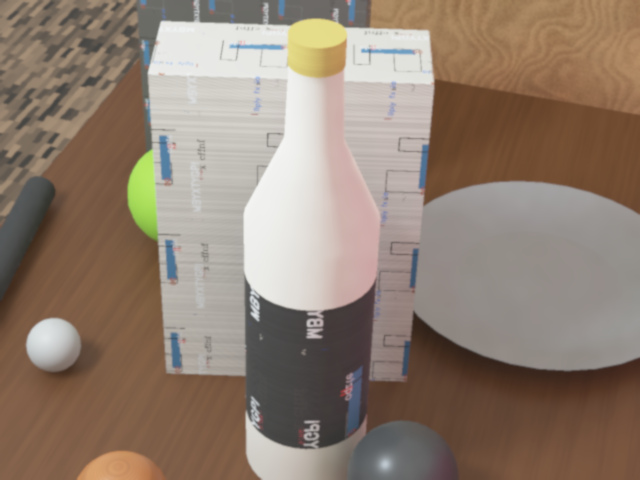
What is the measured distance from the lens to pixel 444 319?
91.9cm

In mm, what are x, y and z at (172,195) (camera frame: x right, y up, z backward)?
(-90, 27, -797)

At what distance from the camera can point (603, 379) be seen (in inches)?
35.28

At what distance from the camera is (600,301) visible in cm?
95.6

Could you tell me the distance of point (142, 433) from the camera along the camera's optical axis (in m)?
0.844

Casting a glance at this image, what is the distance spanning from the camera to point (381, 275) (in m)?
0.832

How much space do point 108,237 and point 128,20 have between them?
1.736m

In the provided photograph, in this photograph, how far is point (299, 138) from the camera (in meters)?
0.676

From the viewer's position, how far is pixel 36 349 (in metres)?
0.866

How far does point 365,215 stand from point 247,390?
5.98 inches

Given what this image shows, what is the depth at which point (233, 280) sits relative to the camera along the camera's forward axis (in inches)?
32.95

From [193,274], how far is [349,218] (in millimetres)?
173

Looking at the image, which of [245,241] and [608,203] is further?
[608,203]

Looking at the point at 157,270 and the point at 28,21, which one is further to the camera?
the point at 28,21

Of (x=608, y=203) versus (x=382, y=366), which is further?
(x=608, y=203)

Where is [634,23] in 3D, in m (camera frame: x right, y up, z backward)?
(0.296, 0.204, -1.223)
